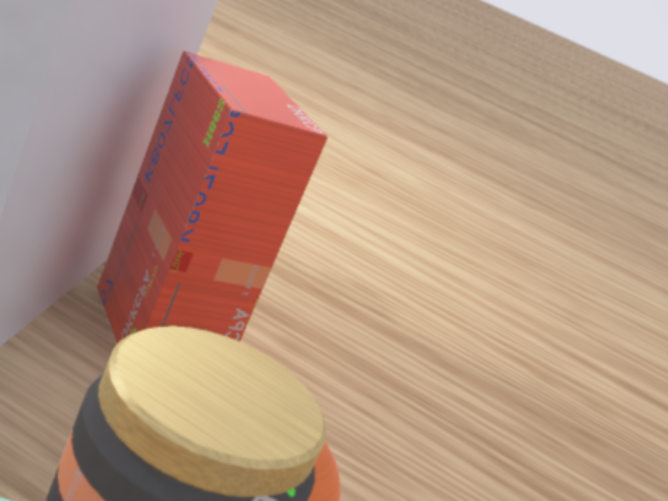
> Which of these is closer to the viewer: the jar located at [180, 465] or the box located at [209, 201]?
the jar
> Which is further into the scene, the spot at pixel [357, 22] or the spot at pixel [625, 242]?
the spot at pixel [357, 22]
> Report the point-to-point distance between the jar located at [180, 465] and the spot at pixel [625, 242]. (Unit: centimeters) No need to be exact.
119cm
> how far the spot at pixel [451, 123] from the box located at [209, 201]
(Unit: centimeters) No need to be exact.
117cm
